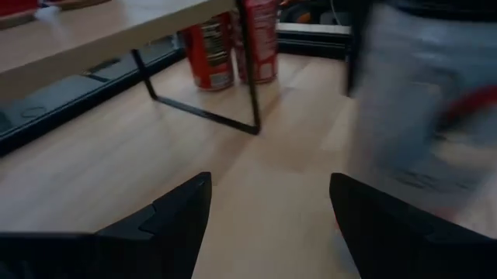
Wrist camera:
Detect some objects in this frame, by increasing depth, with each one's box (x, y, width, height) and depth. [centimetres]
red soda can: [231, 0, 47, 83], 31.9 cm
red soda can: [182, 13, 52, 78], 33.3 cm

